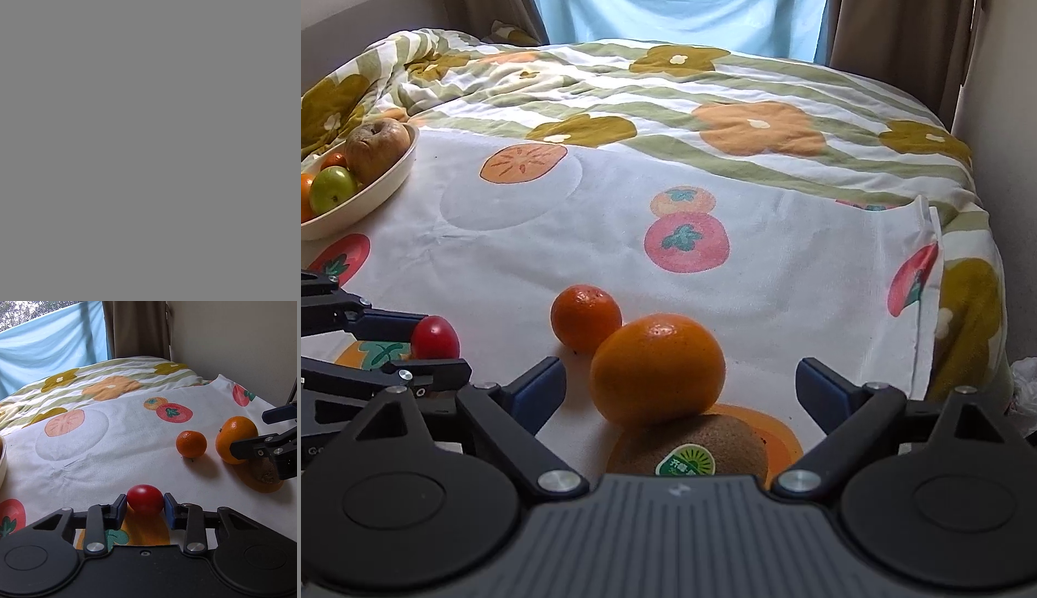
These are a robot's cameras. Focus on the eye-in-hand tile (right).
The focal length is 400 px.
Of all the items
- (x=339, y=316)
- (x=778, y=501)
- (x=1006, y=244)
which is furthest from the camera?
(x=1006, y=244)

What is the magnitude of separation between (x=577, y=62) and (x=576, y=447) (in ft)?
4.084

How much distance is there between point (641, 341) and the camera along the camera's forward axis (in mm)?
155

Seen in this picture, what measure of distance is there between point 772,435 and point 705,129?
698mm

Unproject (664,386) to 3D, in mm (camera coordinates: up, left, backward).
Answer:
(-33, 2, -150)

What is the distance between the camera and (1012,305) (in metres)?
0.643

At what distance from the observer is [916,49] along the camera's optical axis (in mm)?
975

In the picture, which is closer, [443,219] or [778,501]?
[778,501]

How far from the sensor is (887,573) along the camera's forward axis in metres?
0.038

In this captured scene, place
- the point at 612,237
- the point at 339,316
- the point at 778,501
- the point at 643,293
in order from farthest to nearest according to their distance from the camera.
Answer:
the point at 612,237 > the point at 643,293 > the point at 339,316 > the point at 778,501

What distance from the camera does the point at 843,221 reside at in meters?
0.286

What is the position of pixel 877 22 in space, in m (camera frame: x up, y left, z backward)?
(0.872, -0.675, -0.959)

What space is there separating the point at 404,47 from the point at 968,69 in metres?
1.795

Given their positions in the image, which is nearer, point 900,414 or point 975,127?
point 900,414

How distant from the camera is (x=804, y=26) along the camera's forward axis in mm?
1204

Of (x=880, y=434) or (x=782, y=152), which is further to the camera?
(x=782, y=152)

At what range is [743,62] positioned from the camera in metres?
1.012

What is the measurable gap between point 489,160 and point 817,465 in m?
0.397

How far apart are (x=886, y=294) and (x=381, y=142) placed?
1.442ft

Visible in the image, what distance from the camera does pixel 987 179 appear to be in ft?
2.653

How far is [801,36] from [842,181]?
3.242 ft

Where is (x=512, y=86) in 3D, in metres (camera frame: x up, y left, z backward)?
(0.592, 0.449, -0.987)

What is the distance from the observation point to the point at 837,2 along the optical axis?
101.9 cm
